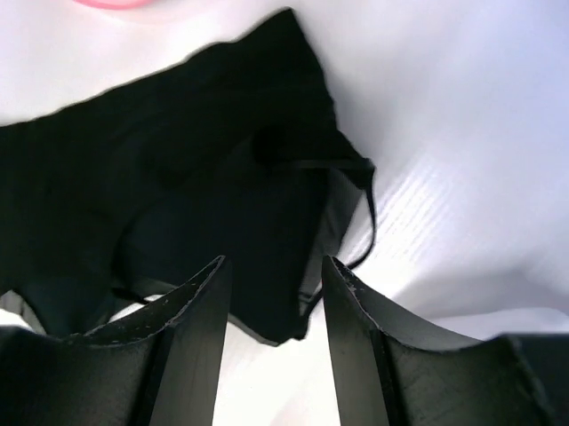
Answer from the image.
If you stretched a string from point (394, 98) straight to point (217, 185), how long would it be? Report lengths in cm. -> Estimated: 11.3 centimeters.
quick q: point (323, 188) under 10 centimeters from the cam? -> no
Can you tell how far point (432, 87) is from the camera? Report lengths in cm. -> Roughly 19.4 centimeters from the viewpoint.
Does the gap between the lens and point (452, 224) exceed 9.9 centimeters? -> yes
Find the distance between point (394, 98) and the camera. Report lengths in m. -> Close to 0.199 meters.
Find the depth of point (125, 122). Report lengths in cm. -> Close to 22.6 centimeters.
